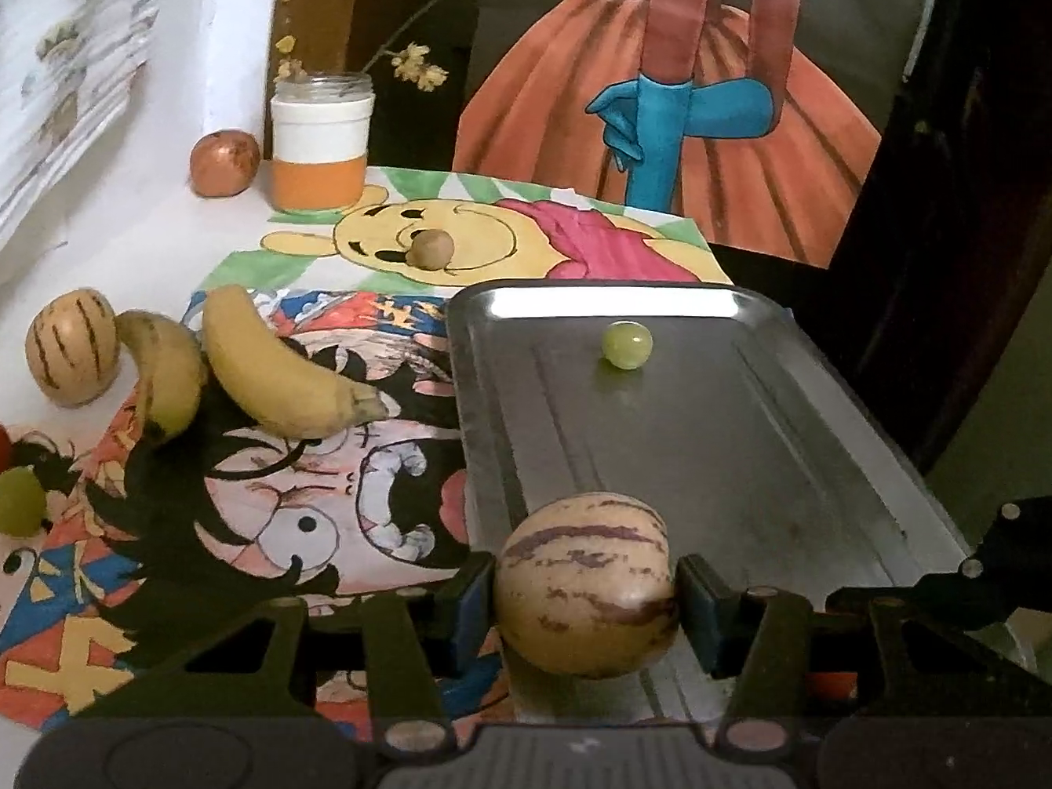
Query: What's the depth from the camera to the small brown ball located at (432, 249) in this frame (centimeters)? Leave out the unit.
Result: 35.5
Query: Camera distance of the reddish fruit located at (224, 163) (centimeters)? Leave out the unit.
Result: 38.3
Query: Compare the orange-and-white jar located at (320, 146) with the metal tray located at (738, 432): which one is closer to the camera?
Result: metal tray
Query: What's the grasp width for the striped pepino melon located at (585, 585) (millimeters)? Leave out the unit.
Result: 41
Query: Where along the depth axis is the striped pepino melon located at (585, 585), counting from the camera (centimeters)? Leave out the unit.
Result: 12.4
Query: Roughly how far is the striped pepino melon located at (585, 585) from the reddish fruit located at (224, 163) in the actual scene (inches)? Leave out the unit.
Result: 18.6
